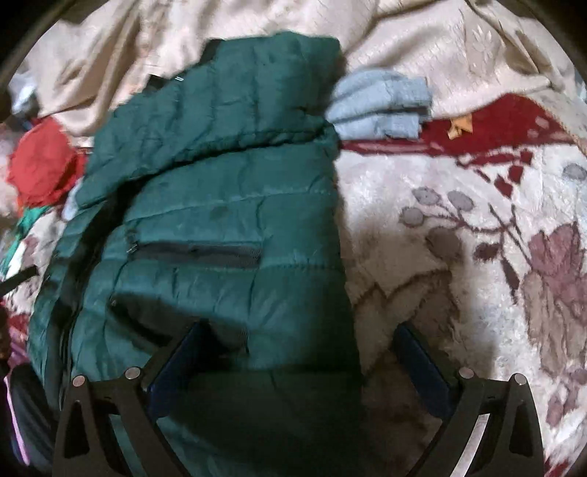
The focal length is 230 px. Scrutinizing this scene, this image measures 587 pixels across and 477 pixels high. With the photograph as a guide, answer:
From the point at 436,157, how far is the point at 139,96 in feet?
1.567

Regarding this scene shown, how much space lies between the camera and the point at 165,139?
0.189 meters

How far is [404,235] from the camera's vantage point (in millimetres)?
141

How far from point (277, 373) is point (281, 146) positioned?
17.9cm

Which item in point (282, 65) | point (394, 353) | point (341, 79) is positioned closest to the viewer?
point (394, 353)

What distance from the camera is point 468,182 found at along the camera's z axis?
0.164 meters

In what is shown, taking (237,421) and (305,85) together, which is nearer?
(237,421)

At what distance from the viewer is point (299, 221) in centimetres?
12.6

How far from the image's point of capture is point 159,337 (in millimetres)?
102

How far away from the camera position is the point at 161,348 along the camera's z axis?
0.260 ft

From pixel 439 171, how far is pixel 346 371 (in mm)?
195

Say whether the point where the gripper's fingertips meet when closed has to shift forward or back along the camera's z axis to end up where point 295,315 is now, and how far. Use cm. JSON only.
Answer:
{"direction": "back", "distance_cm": 3.0}

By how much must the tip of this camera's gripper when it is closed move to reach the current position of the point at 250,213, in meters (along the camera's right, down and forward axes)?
(-0.028, -0.064, 0.004)

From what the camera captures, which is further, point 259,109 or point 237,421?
point 259,109

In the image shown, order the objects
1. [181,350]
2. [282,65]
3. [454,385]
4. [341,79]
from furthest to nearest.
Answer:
[341,79] → [282,65] → [181,350] → [454,385]

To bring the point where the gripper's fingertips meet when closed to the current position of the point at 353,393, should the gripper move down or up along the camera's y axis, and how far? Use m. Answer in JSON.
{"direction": "down", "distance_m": 0.021}

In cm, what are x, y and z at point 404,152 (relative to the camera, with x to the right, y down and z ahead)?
(10.9, -10.8, 19.1)

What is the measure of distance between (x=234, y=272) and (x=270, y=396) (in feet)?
0.215

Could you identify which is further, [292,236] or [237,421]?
[292,236]

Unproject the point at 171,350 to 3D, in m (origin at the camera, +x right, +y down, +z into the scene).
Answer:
(-0.052, 0.038, 0.079)

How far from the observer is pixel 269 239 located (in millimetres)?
123

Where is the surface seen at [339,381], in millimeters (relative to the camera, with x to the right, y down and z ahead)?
(18, 51, 85)

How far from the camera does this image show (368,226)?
0.149 metres

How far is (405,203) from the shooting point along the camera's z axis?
15.6 centimetres

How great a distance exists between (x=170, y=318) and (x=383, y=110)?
0.902 feet

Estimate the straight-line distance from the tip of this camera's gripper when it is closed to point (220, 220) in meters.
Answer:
0.078

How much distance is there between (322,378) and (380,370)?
0.041m
